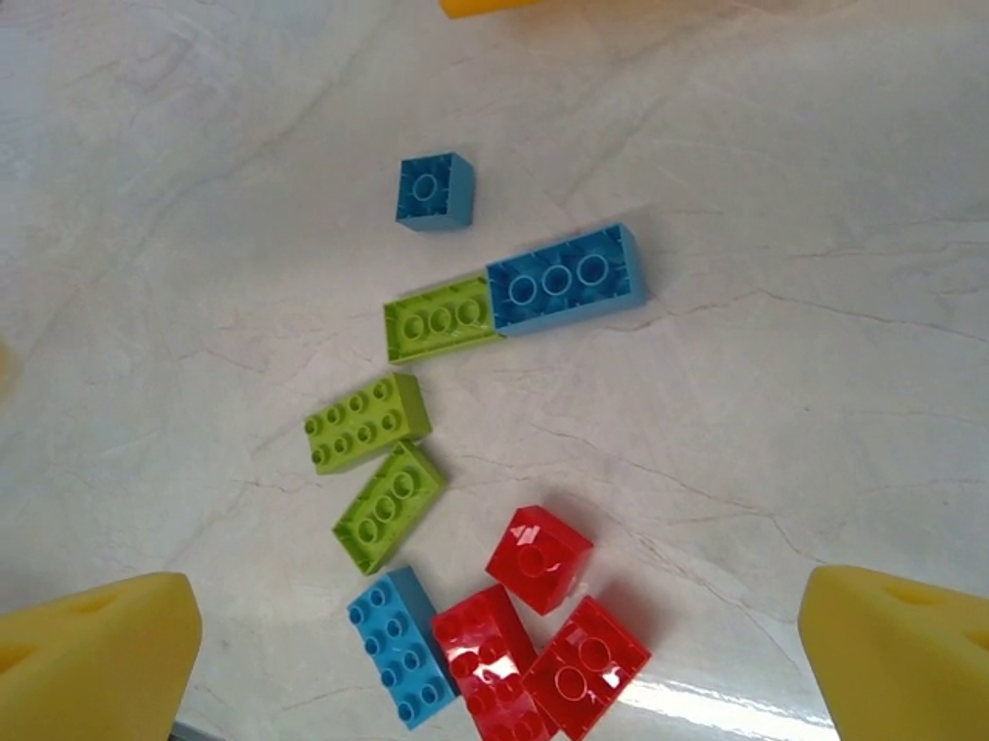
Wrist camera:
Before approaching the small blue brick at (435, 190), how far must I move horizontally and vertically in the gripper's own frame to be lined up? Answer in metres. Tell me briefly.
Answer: You'd move 0.028 metres to the left and 0.022 metres up.
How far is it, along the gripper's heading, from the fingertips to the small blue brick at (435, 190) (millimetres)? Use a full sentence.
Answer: Moving straight along its axis, the tool tip reaches the level of the small blue brick at (435, 190) after 232 millimetres.
